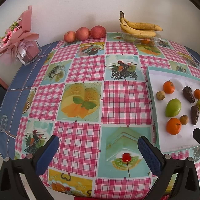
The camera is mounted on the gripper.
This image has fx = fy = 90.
Estimate depth: the shallow tray seen at [173, 72]. Answer: 23.0 centimeters.
Estimate depth: the green mango seen at [173, 107]. Answer: 17.0 centimeters.
Estimate depth: the bench seen at [86, 98]. Answer: 24.8 centimeters.
Estimate depth: the orange seen at [173, 126]. Answer: 15.2 centimeters.
Estimate depth: point [122, 118]. Answer: 21.0 centimeters.
Estimate depth: point [160, 60]. Answer: 27.9 centimeters.
